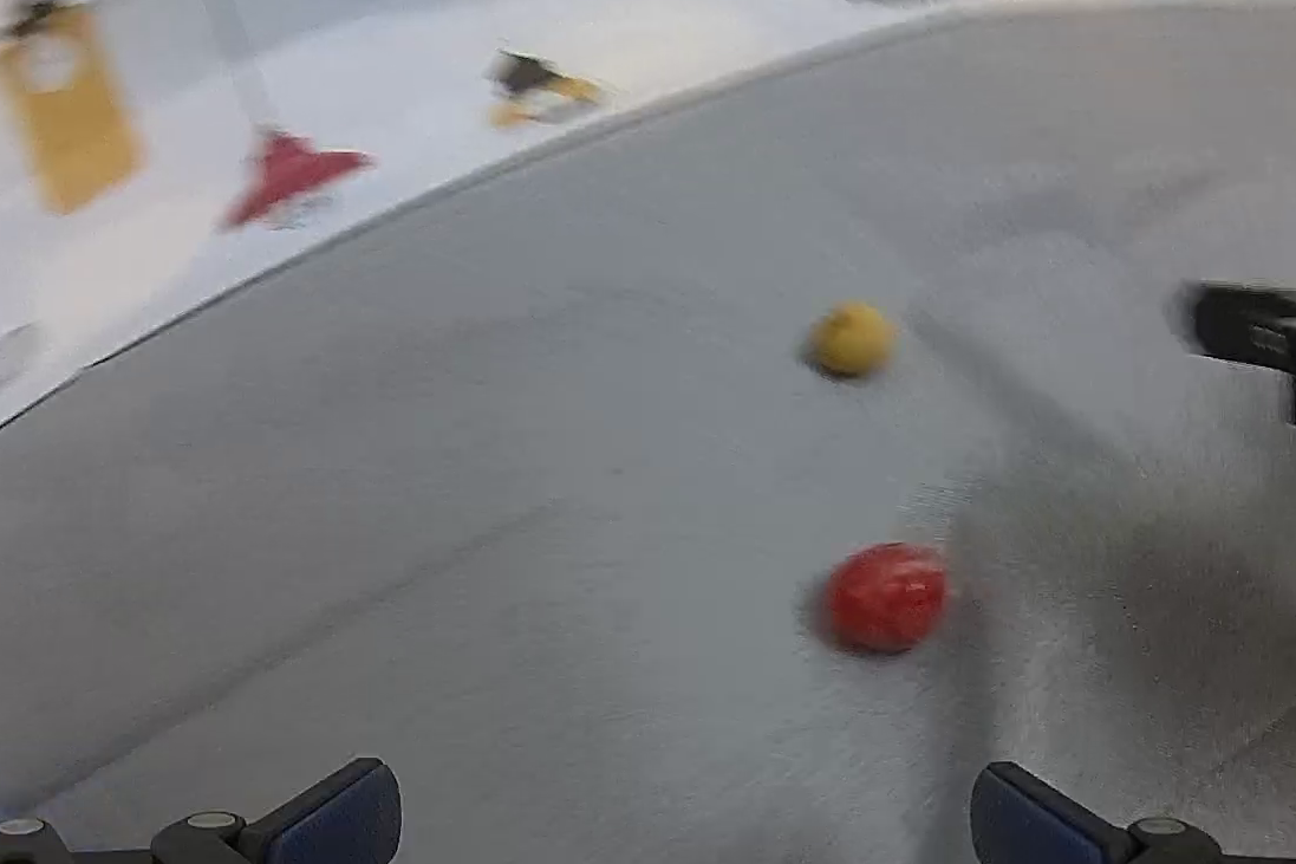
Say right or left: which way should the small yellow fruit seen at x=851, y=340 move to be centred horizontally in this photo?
left
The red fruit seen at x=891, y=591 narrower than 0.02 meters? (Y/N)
N
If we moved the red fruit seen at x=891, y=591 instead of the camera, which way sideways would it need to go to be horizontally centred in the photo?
left
